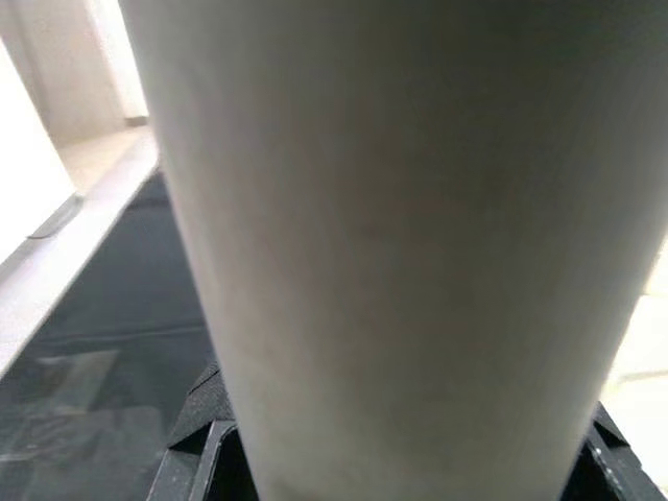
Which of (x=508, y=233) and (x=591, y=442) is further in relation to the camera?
(x=591, y=442)

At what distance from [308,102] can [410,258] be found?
0.017m

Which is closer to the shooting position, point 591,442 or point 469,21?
point 469,21

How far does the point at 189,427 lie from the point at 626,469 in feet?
0.214

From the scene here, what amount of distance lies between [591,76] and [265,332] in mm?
41

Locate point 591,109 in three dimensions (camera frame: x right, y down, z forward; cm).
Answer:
(2.2, -1.2, 3.6)

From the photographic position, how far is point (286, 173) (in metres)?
0.039

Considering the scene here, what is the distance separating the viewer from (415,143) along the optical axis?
36mm

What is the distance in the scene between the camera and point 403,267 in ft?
0.136

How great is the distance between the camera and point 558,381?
0.051 m

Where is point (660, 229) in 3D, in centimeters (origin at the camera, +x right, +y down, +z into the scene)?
(3.6, -0.2, 4.6)

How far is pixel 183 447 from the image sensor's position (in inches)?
2.49

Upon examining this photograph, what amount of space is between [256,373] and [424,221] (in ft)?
0.097

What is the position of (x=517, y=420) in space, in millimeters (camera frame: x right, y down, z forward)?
(23, 21, 53)

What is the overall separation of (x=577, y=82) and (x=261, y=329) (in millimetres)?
40

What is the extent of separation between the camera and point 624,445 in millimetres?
64

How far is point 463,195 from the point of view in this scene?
0.038 metres

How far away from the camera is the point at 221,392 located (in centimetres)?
7.1

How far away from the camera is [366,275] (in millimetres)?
42
